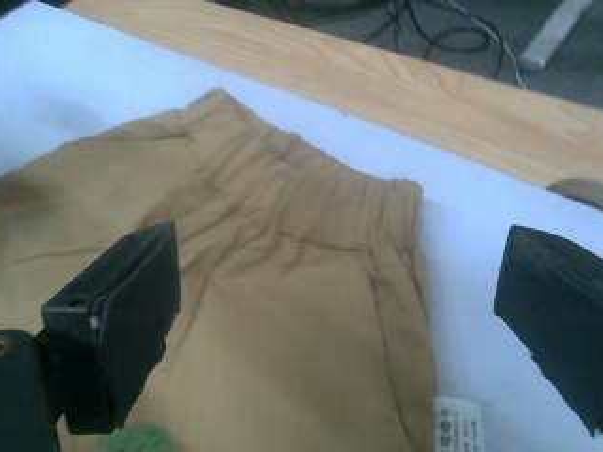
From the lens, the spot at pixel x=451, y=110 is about 29.1 cm away.
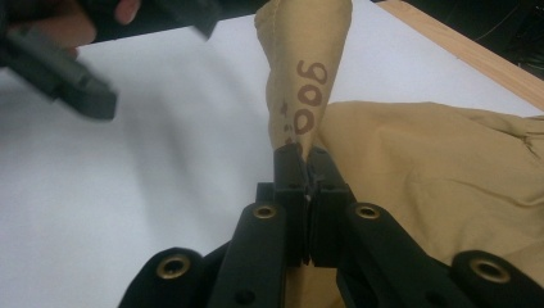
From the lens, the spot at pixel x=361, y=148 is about 23.6 cm away.
